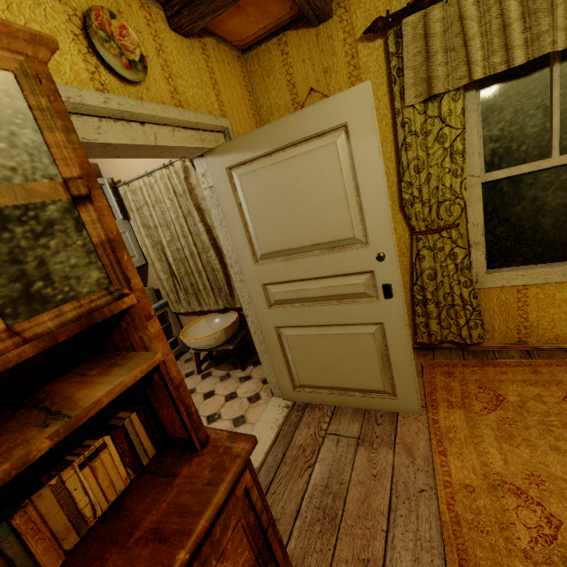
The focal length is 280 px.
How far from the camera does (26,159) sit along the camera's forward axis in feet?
2.09

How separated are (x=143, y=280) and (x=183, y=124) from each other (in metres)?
2.90

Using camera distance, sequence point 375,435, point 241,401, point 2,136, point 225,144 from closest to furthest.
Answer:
point 2,136, point 225,144, point 375,435, point 241,401

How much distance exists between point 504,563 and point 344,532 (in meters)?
0.69

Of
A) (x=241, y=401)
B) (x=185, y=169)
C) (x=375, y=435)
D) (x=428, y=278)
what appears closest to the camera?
(x=375, y=435)

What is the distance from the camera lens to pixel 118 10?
140 cm

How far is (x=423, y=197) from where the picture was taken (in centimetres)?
214

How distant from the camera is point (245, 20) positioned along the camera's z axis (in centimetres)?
202

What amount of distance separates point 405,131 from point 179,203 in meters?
2.30

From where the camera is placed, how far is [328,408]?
2324 millimetres

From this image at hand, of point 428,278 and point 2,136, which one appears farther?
point 428,278

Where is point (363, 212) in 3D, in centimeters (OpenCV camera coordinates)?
(47, -41, 165)

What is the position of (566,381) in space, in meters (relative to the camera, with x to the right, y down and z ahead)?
(1.95, 0.68, 1.96)

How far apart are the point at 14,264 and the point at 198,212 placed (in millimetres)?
2525

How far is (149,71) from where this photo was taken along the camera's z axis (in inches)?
60.2

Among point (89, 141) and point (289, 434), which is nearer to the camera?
point (89, 141)

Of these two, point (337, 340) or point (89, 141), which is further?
point (337, 340)

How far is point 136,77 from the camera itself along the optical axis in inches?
55.9

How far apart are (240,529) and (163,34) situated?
242 cm

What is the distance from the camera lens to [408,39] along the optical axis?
181cm

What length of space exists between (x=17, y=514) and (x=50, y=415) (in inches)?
9.6

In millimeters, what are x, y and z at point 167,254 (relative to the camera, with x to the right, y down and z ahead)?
(-1391, -346, 3410)

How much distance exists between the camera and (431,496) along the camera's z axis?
1.53 m
